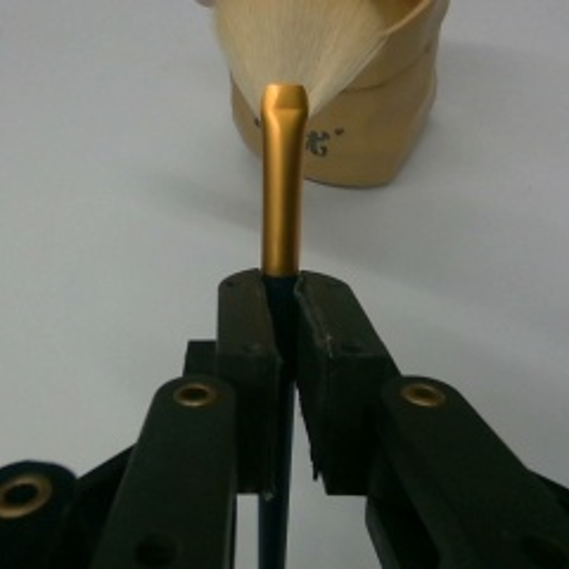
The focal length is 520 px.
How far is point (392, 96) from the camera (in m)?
0.17
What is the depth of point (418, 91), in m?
0.18
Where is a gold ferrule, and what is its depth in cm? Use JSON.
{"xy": [283, 98], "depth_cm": 8.2}
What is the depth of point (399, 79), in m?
0.17
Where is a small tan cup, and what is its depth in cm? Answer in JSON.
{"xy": [363, 131], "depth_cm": 18.4}
